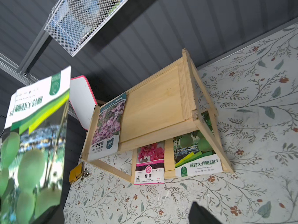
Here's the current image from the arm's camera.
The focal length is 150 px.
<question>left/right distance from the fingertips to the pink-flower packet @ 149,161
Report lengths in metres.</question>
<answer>0.071 metres to the right.</answer>
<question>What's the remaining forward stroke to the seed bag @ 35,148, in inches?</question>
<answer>2.6 inches.</answer>
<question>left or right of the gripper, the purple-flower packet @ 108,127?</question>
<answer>Left.</answer>
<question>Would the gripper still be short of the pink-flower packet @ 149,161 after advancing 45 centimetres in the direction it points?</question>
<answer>No.</answer>
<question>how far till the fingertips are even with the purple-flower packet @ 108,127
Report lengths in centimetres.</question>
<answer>29.3 centimetres.</answer>
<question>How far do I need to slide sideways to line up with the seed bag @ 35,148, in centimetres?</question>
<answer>9.6 centimetres to the left.</answer>
